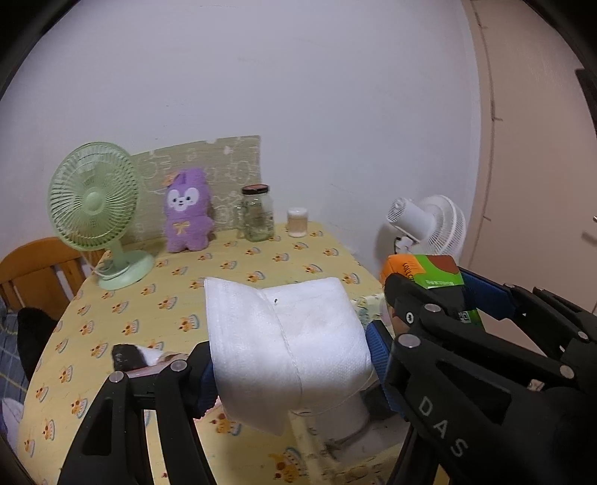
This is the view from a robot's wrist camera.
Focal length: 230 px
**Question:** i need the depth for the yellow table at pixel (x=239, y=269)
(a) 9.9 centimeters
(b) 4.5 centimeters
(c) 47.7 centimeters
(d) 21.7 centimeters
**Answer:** c

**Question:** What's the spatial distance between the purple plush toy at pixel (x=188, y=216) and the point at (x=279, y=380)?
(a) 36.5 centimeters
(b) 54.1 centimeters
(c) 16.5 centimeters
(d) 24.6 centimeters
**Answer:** b

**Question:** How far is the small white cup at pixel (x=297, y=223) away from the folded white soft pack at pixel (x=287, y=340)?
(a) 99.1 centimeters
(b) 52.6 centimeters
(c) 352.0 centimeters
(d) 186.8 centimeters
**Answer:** b

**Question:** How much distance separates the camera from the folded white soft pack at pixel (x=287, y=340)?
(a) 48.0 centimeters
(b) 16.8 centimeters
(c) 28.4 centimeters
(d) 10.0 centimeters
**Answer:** d

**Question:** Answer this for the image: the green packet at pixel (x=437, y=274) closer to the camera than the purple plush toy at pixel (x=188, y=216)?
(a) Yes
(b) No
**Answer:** a

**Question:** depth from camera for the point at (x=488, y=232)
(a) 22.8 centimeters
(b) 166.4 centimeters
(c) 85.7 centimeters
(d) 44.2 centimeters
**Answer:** c

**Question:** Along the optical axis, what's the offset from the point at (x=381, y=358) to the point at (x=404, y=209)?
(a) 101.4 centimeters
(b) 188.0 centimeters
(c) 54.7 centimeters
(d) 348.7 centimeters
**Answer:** c

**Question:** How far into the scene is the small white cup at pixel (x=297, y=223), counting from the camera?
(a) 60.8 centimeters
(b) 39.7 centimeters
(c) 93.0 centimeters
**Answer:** a

